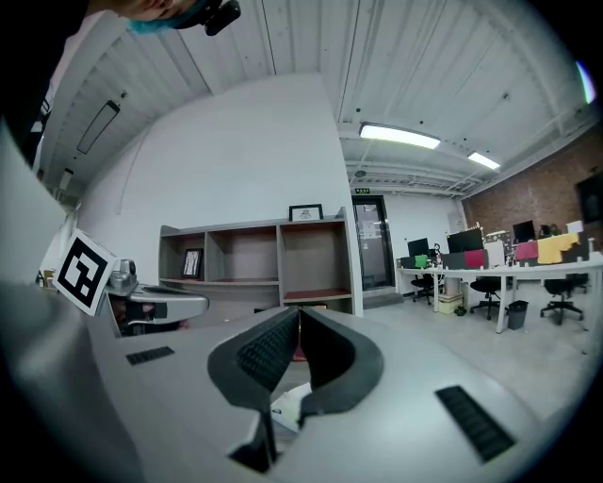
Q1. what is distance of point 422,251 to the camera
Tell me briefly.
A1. The estimated depth of point 422,251 from the camera is 228.0 cm.

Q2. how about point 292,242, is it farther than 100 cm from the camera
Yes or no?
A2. no

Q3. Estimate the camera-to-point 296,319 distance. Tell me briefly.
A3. From the lens, point 296,319 is about 10.0 cm away.

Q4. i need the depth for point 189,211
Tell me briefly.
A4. In this image, the depth of point 189,211 is roughly 67.9 cm.

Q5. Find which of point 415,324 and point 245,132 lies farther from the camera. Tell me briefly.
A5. Of point 415,324 and point 245,132, the one farther from the camera is point 415,324.

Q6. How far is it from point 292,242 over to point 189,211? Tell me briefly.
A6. Measured in 3D, the distance from point 292,242 to point 189,211 is 62.2 cm.

